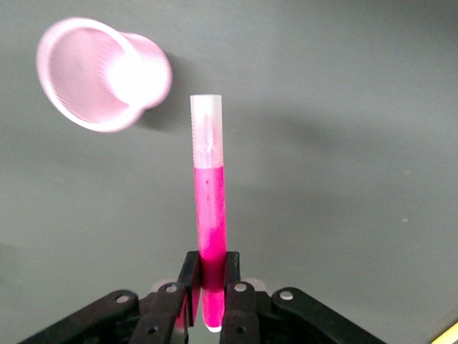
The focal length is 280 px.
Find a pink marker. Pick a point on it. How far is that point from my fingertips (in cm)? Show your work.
Where the fingertips would meet: pixel (213, 280), depth ≈ 16.4 cm
Pink marker: pixel (205, 105), depth ≈ 13.2 cm
Forward = object depth - fingertip depth = 13.2 - 16.4 = -3.2 cm
Right of the fingertips ≈ -0.2 cm
Down from the fingertips ≈ -9.5 cm
Distance = sqrt(forward^2 + right^2 + down^2) = sqrt((-3.2)^2 + (-0.2)^2 + (-9.5)^2) = 10.0 cm
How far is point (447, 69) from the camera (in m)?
0.30
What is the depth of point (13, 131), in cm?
36.3
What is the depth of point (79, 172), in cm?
38.1
